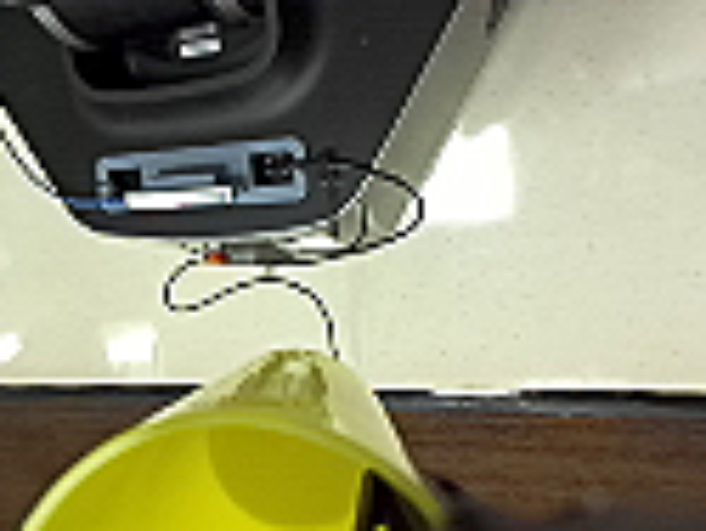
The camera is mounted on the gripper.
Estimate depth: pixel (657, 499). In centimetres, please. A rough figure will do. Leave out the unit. 79
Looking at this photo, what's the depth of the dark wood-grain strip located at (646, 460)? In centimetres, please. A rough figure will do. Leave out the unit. 78
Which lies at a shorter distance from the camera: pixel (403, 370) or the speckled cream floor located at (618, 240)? speckled cream floor located at (618, 240)
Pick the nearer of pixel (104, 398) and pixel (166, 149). pixel (166, 149)
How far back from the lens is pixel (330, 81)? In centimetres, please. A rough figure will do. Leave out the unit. 41
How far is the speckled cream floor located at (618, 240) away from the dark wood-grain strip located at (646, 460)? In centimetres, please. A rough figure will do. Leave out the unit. 35
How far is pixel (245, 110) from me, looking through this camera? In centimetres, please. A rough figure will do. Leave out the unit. 43
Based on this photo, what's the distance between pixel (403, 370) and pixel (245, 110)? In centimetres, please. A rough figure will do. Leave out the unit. 54
